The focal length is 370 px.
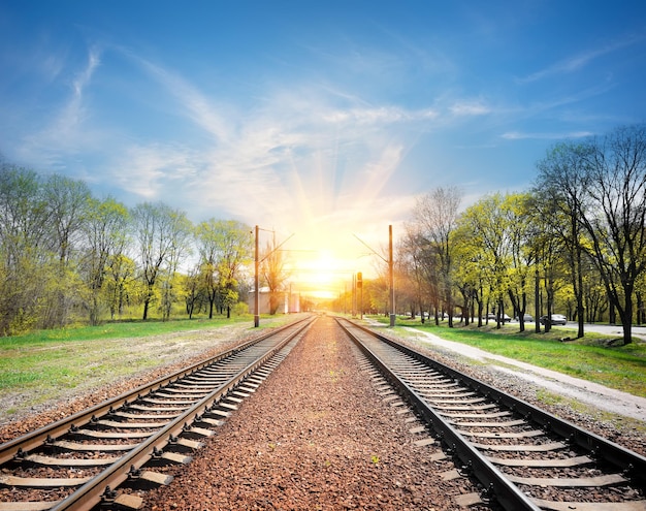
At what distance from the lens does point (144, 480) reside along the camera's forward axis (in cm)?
413

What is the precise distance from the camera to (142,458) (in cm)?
454

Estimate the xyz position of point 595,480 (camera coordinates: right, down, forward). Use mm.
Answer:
(3064, 2526, 4168)

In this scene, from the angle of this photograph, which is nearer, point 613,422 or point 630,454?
point 630,454

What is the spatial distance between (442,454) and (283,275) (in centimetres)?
5980

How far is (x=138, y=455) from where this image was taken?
14.8 feet

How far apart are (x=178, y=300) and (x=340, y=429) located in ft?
169

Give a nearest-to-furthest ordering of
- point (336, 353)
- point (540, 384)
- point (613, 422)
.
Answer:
point (613, 422) → point (540, 384) → point (336, 353)

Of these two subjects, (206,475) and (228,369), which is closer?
(206,475)

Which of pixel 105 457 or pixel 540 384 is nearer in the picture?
pixel 105 457

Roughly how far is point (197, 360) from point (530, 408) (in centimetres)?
1037

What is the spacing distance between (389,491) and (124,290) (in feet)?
161

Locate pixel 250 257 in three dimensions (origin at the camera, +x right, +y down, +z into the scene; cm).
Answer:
(-1109, 31, 5659)

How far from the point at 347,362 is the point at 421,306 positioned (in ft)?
130

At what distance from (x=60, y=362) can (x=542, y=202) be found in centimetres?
2952

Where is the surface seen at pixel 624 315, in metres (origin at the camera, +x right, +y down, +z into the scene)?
(18.38, 3.65, 22.61)

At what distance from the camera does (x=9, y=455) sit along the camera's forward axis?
459cm

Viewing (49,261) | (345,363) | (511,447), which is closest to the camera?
(511,447)

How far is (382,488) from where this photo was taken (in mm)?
4090

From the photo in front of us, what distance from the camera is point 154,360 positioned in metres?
13.6

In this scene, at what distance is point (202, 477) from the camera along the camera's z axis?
4.32 m

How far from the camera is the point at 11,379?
412 inches

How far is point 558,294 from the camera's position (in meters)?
34.9
